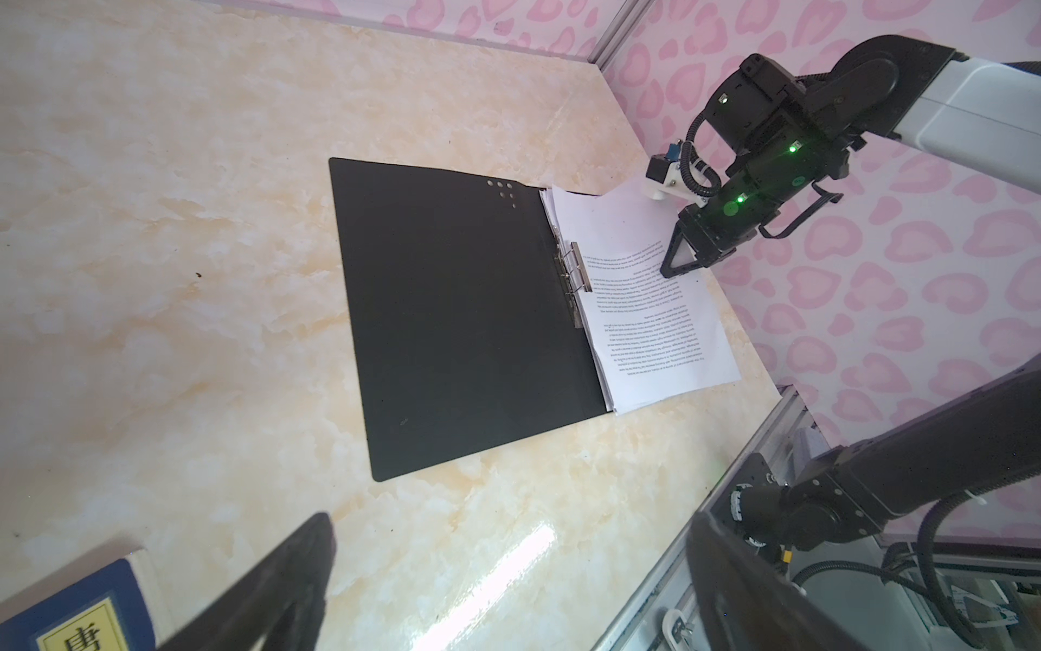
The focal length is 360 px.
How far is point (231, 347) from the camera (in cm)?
28.4
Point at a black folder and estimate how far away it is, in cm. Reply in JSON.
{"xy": [471, 349], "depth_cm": 38.1}
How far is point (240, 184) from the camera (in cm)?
33.0
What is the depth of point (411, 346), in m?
0.352
